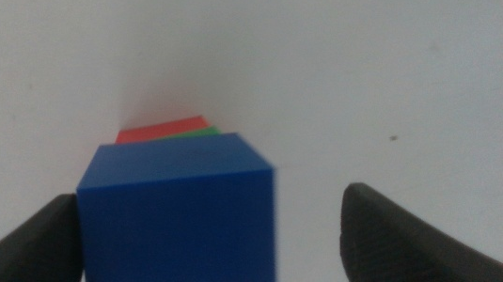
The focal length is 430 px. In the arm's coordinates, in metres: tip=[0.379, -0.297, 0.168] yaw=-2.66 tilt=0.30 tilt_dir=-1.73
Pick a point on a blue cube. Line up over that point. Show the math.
Blue cube: pixel (179, 211)
Going straight down, the gripper lands at: (211, 215)
Gap right in the picture ≈ -0.009 m
Gap up in the picture ≈ 0.002 m
Picture right, in the arm's axes = (cos(yaw), sin(yaw)) = (cos(-2.66), sin(-2.66)) = (-0.886, -0.463)
Picture up, in the arm's axes = (-sin(yaw), cos(yaw)) = (0.463, -0.886)
Move = gap right × picture right + gap up × picture up = -0.009 × (-0.886, -0.463) + 0.002 × (0.463, -0.886) = (0.009, 0.002) m
Target = tip + move = (0.379, -0.297) + (0.009, 0.002) = (0.388, -0.295) m
Distance to move = √(0.009² + 0.002²) = 0.009 m
Lined up before the move (within 0.02 m)? 0.009 < 0.02, so yes
